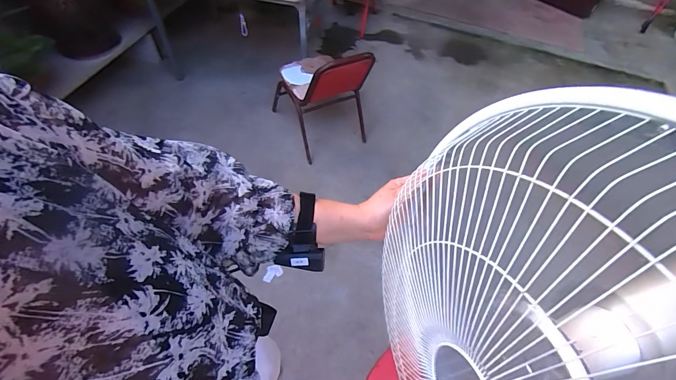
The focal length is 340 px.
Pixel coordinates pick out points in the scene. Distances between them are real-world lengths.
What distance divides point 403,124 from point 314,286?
1079 millimetres

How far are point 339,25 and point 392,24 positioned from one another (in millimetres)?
395

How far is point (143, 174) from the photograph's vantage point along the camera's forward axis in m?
0.311

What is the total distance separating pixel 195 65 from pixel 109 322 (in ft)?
7.032

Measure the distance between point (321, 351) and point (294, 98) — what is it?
1.075m

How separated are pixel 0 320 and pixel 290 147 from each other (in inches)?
68.67

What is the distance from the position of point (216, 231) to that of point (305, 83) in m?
1.353

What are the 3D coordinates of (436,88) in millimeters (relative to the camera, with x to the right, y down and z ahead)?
(625, -642, 2154)

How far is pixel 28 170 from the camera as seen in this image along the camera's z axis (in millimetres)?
221

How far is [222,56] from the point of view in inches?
84.60

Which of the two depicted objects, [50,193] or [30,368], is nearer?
[30,368]

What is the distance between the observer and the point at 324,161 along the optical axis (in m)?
1.880

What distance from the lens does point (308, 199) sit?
453 millimetres

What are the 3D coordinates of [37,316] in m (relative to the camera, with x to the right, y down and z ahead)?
(-0.174, 0.073, 0.204)

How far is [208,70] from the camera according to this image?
2085 millimetres

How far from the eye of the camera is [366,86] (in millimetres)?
2116

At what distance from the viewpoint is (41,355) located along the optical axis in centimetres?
20.4

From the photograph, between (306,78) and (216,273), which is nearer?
(216,273)

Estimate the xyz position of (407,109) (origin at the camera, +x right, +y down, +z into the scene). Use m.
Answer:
(0.417, -0.484, 2.053)

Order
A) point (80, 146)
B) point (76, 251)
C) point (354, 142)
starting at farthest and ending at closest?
point (354, 142) > point (80, 146) > point (76, 251)

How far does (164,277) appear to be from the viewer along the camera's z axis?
271 millimetres

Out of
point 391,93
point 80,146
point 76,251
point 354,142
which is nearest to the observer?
point 76,251

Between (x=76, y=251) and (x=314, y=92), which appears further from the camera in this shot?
(x=314, y=92)
